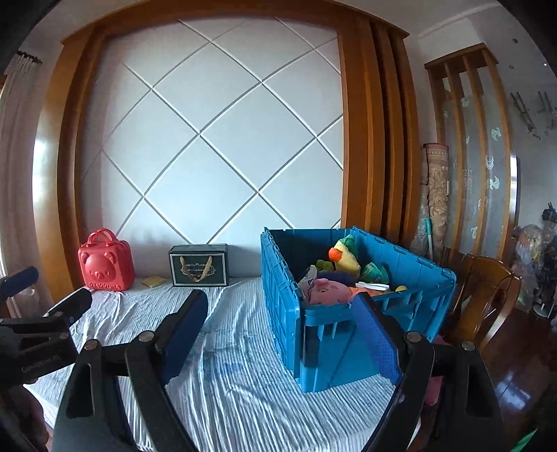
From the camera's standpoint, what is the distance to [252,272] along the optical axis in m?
1.14

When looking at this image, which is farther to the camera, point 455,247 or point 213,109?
point 455,247

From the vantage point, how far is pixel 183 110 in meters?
0.87

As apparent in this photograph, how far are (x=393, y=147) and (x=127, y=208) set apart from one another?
1.46 metres

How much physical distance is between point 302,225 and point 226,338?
27.67 inches

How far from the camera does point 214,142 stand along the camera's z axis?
948 millimetres

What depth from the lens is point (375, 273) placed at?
618mm

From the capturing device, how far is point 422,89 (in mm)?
1081

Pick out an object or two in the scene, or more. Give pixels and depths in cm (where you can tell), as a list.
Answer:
- wooden chair (487,298)
- dark gift box (198,266): 94.1 cm
- red bear case (104,262): 73.7 cm
- blue crate (288,313): 33.4 cm
- yellow parrot (344,257): 66.5 cm
- pink pig (327,290): 41.8 cm

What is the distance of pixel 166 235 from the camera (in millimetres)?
1006

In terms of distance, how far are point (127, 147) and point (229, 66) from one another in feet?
2.26

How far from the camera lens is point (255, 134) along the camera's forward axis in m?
0.97

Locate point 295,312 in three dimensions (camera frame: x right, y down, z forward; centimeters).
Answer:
(2.7, 11.9, 31.4)

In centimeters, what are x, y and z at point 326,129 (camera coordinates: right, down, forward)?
(26.0, -56.7, 103.2)

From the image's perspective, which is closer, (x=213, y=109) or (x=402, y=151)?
(x=213, y=109)

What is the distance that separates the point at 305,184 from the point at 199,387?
3.251 ft

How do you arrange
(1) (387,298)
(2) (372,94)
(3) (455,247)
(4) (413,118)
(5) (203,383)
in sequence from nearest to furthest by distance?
(1) (387,298) < (5) (203,383) < (2) (372,94) < (4) (413,118) < (3) (455,247)

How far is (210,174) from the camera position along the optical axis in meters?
0.98
